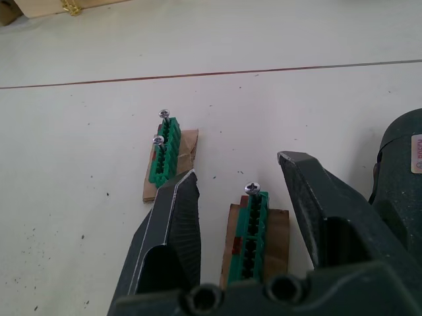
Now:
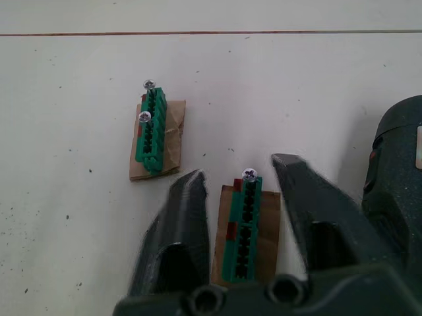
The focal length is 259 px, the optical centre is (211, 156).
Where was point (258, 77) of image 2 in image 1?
[265, 108]
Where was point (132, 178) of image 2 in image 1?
[145, 199]
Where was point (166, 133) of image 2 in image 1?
[179, 157]
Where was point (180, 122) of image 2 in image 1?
[192, 148]
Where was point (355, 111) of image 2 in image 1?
[362, 134]
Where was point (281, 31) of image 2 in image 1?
[285, 69]
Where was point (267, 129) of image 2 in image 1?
[275, 152]
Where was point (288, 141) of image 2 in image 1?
hidden
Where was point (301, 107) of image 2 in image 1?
[308, 132]
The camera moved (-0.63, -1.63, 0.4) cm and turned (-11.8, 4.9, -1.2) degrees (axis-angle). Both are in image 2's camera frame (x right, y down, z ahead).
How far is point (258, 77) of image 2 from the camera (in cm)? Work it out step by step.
Match in image 1: (265, 108)
Lens distortion: small
Without the rotation = (265, 108) rotated by (11.8, -4.9, 1.2) degrees = (246, 52)
Disparity in y = 52 - 77 = -25 px
Pixels from centre = 52 - 156 = -104 px
Depth = (focal length · move down - pixels from centre · move ahead) / disparity = (259 · (-1.63) - (-104) · 0.4) / (-25) = (-422.17 - (-41.6)) / (-25) = -380.57 / (-25) = 15.2 cm
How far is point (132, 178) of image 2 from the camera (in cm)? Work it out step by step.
Match in image 1: (145, 199)
Lens distortion: small
Without the rotation = (145, 199) rotated by (11.8, -4.9, 1.2) degrees = (121, 144)
Disparity in y = 144 - 178 = -34 px
Pixels from centre = 144 - 156 = -12 px
Depth = (focal length · move down - pixels from centre · move ahead) / disparity = (259 · (-1.63) - (-12) · 0.4) / (-34) = (-422.17 - (-4.8)) / (-34) = -417.37 / (-34) = 12.3 cm
